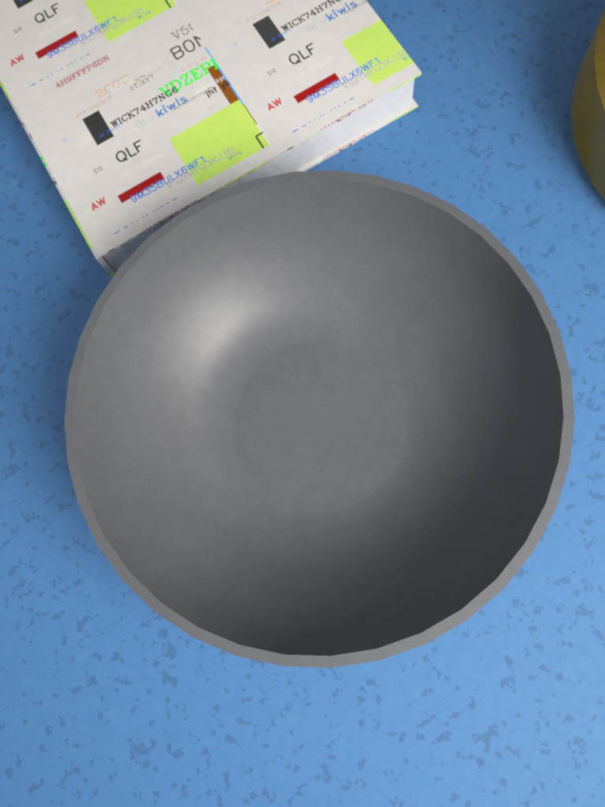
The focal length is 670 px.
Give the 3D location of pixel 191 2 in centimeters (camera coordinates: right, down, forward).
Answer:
(-4.4, -15.6, 26.3)

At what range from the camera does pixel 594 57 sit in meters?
0.229

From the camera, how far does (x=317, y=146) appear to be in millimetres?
256

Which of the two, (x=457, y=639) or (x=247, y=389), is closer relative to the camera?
(x=457, y=639)

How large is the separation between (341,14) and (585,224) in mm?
121

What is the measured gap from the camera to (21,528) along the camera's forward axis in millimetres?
240

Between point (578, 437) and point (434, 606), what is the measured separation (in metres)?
0.083

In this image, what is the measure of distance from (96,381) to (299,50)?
0.147 m

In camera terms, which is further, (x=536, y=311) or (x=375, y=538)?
(x=375, y=538)

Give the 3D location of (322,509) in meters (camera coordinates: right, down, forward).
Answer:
(0.007, 0.036, 0.228)

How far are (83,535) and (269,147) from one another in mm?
154

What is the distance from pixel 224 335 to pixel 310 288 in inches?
1.37

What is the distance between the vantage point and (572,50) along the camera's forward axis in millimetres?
265

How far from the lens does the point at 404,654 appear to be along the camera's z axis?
21.9 centimetres

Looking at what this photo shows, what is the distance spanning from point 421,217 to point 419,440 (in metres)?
0.073

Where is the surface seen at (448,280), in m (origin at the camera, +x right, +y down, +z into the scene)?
(0.048, -0.041, 0.222)

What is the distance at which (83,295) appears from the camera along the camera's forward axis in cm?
25.9

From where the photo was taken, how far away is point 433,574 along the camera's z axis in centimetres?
20.2

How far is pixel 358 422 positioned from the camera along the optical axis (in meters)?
0.234

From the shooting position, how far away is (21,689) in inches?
8.92
